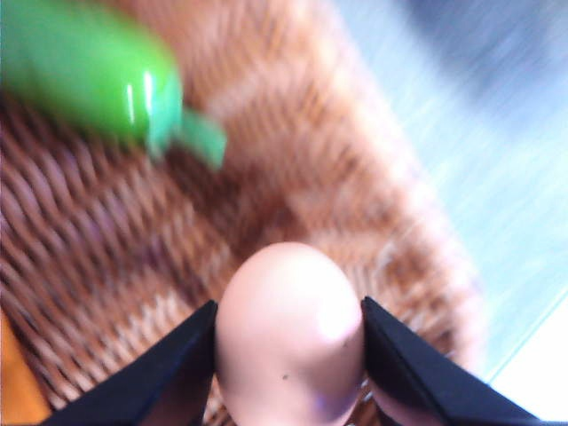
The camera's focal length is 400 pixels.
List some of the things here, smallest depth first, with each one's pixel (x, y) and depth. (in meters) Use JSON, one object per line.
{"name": "green plastic bottle", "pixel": [88, 65], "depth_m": 0.112}
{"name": "orange object", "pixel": [22, 401], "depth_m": 0.136}
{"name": "brown wicker basket", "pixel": [106, 248], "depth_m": 0.148}

